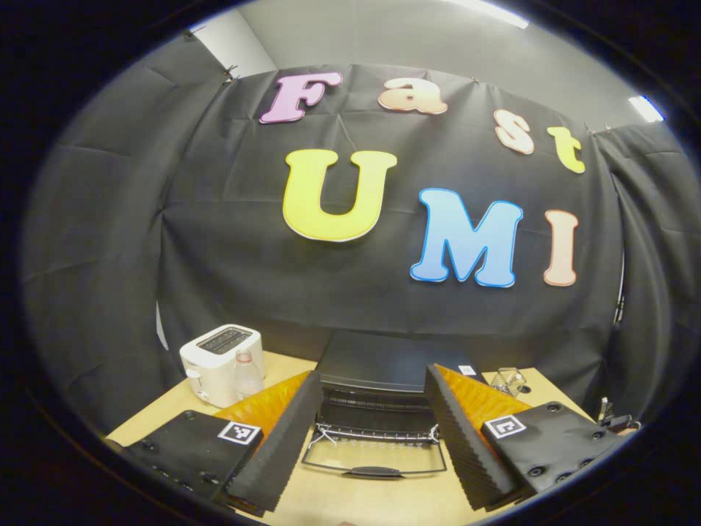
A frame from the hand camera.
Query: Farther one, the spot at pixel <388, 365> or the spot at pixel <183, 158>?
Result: spot at pixel <183, 158>
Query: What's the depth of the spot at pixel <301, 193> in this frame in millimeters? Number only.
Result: 672
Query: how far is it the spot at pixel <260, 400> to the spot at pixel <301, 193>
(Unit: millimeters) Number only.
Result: 668
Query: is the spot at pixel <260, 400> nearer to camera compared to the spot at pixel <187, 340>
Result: Yep.
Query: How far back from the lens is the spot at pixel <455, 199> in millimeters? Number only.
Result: 621
